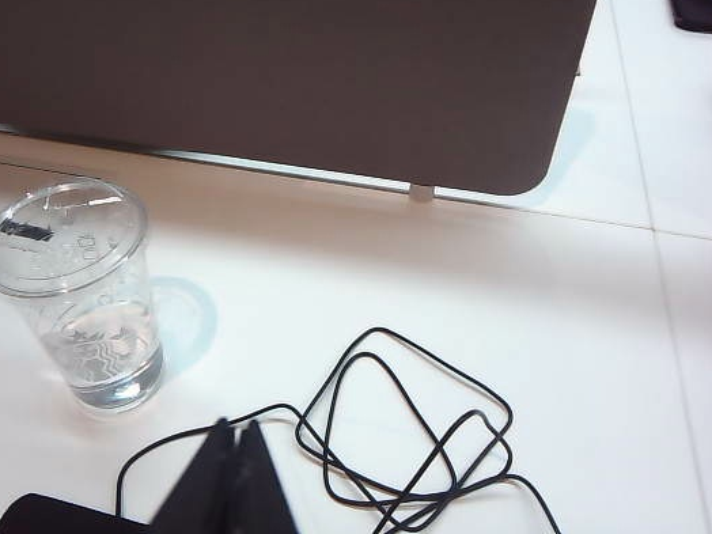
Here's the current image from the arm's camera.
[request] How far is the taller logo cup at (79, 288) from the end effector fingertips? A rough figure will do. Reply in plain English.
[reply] Around 26cm, I'd say.
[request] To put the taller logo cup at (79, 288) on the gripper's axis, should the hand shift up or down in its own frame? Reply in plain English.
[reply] It's down.
